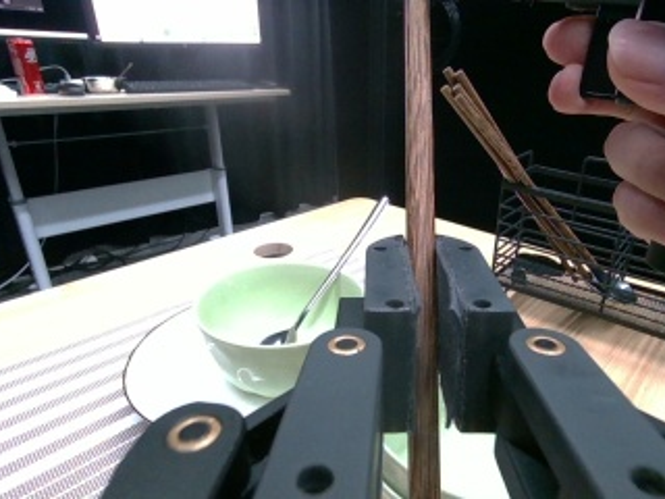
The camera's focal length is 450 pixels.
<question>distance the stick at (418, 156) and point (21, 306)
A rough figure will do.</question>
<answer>It comes to 51 cm.</answer>
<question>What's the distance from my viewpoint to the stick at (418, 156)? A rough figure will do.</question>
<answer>I'd estimate 9 cm.</answer>
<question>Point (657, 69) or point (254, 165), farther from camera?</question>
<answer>Point (254, 165) is further.</answer>
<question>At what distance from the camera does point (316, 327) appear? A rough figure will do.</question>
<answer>I'd say 37 cm.</answer>
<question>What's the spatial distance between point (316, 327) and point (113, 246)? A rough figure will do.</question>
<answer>It's about 210 cm.</answer>
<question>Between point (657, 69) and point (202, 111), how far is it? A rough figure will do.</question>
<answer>~224 cm</answer>
